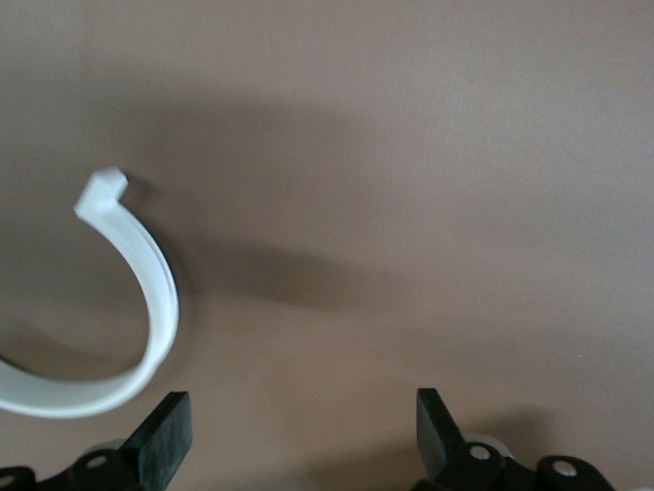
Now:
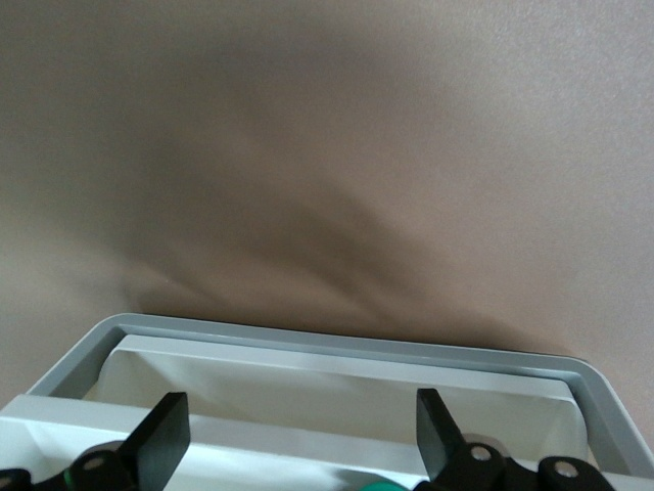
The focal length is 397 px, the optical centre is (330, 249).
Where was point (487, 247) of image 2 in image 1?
out of view
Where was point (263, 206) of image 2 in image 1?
out of view
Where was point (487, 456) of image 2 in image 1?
on the gripper
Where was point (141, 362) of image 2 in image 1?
out of view
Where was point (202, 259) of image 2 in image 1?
out of view
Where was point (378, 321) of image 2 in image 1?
out of view
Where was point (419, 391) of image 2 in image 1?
on the gripper
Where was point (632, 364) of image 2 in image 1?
out of view
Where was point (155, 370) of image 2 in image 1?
out of view
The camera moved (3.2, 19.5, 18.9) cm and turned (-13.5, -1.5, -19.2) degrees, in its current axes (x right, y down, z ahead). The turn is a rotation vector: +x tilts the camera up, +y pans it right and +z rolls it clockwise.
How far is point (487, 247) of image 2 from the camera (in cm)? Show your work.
In image 1: out of view, so can't triangulate
Estimated depth ≈ 18.4 cm
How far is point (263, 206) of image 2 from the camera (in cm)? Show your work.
In image 1: out of view, so can't triangulate
Estimated depth ≈ 19.5 cm
